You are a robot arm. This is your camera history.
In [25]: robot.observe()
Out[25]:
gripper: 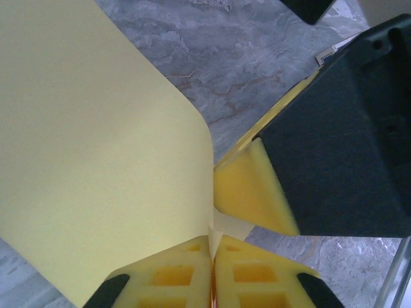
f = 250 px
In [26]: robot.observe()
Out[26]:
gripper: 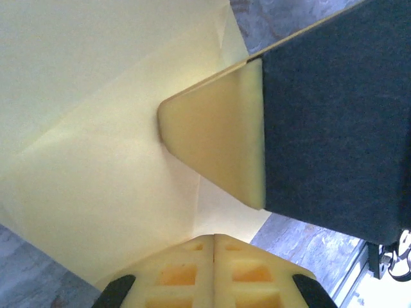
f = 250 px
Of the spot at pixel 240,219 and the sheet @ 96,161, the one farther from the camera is the spot at pixel 240,219.
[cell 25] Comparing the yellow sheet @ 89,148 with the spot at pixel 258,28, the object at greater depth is the spot at pixel 258,28.
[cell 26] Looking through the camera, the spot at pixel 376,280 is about 30.1 centimeters away.
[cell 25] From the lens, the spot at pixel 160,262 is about 7.0 centimeters away.
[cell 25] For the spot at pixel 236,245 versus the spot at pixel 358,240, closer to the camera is the spot at pixel 236,245.
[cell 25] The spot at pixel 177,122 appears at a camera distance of 14.9 centimeters.
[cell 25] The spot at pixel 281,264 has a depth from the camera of 6.8 centimeters.
